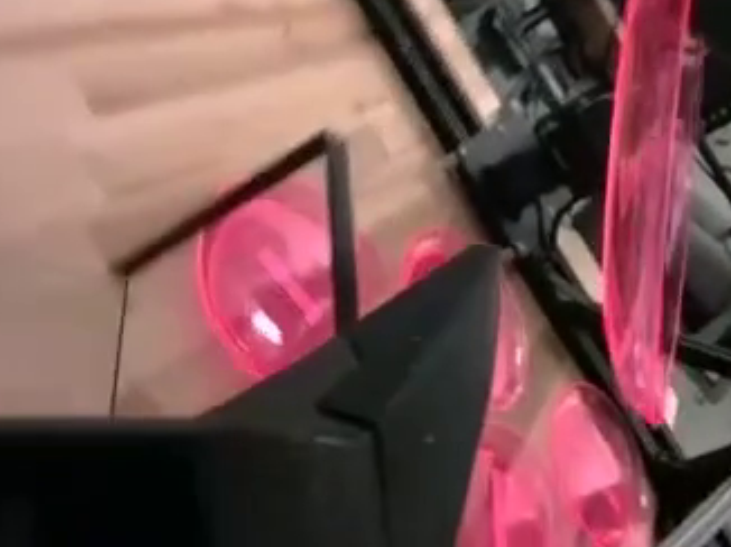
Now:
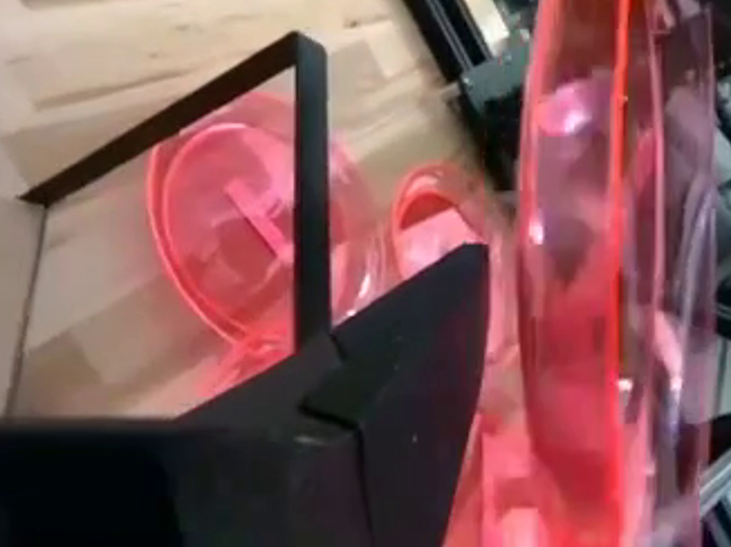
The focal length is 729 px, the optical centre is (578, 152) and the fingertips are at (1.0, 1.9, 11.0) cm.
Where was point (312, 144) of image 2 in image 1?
[343, 218]
